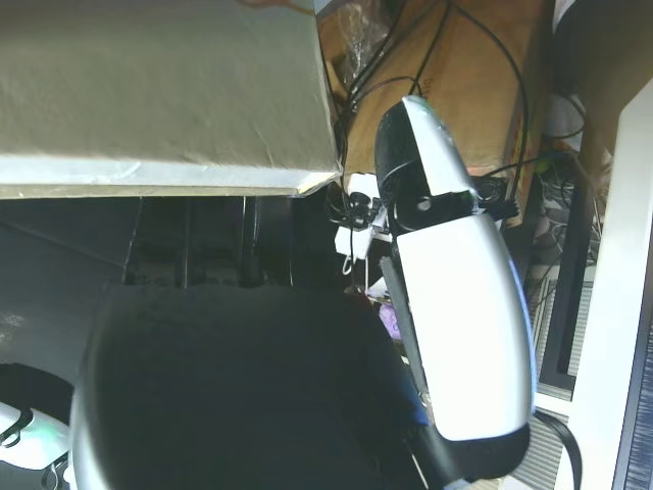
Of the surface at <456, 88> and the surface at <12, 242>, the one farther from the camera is the surface at <456, 88>.
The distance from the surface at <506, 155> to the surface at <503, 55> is 17.3 cm.
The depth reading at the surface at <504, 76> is 46.2 cm.
